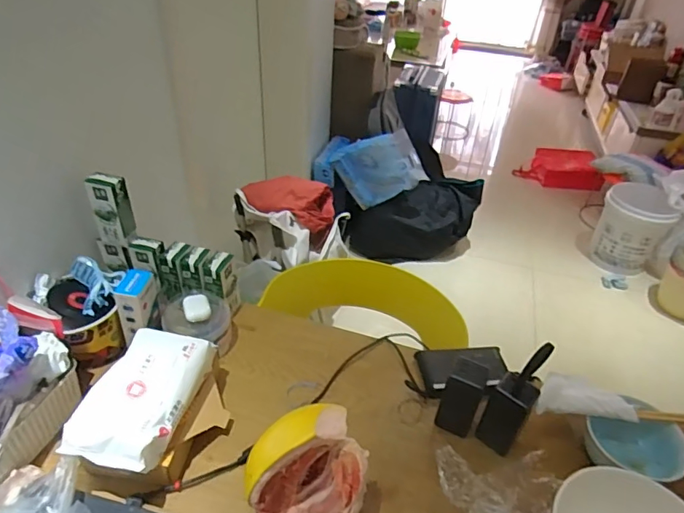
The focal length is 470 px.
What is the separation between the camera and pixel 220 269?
2.769 ft

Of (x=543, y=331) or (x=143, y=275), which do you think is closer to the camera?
(x=143, y=275)

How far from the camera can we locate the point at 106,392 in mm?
631

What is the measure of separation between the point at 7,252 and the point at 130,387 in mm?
317

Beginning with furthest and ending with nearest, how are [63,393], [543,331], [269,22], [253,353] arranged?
[543,331]
[269,22]
[253,353]
[63,393]

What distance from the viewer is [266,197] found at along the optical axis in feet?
4.985

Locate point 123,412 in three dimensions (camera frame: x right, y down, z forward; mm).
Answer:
(-291, 207, 617)

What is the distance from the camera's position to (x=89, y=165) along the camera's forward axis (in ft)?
2.885

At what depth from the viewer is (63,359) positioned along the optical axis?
26.37 inches

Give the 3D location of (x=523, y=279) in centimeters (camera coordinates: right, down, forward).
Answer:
(83.2, 10.5, 217.0)

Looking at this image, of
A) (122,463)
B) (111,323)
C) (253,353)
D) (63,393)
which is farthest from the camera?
(253,353)

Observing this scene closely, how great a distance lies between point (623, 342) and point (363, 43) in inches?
66.43

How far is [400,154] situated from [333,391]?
4.653 ft

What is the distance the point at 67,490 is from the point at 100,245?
0.446 meters

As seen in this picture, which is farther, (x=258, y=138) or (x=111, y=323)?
(x=258, y=138)

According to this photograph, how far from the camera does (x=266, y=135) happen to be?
1.994 m

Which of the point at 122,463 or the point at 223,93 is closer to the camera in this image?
the point at 122,463

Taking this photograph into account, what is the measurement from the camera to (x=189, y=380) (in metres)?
0.673

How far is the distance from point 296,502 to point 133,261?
1.747ft

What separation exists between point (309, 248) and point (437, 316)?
552 millimetres

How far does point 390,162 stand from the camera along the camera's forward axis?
2055 millimetres

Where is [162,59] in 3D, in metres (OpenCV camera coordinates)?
(-0.377, -0.414, 0.974)

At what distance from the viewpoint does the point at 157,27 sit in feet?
3.064
